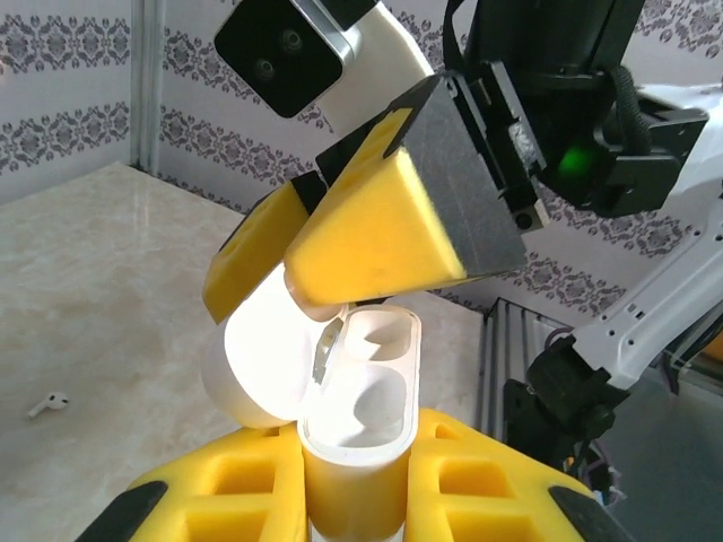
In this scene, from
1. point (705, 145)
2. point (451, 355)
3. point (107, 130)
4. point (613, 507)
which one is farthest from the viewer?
point (107, 130)

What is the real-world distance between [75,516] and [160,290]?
28.6 centimetres

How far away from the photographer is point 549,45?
0.610 ft

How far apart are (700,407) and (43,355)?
91.5 cm

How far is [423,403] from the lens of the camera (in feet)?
1.777

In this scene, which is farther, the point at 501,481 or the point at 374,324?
the point at 374,324

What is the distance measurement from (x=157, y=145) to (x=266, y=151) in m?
0.231

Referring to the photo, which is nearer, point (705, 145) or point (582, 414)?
point (705, 145)

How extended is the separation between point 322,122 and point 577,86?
1.936 feet

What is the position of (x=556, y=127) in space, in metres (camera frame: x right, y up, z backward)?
(0.108, 0.079, -0.236)

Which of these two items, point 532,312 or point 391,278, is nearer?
point 391,278

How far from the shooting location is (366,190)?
3.92 inches

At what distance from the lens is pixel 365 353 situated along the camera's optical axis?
0.102 metres

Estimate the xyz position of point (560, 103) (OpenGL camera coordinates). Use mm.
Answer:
(106, 88, -227)

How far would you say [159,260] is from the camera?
2.035 ft

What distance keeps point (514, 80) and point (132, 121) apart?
81.3 centimetres

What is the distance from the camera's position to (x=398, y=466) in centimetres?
7.2

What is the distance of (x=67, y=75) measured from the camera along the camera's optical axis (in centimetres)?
65.7

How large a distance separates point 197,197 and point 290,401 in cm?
78.1

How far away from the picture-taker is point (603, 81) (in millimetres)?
210

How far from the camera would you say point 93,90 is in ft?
2.335

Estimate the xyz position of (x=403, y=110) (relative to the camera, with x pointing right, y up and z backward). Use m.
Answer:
(0.014, 0.046, -0.125)

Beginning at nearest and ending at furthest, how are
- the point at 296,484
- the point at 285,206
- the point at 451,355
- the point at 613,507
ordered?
1. the point at 296,484
2. the point at 285,206
3. the point at 613,507
4. the point at 451,355
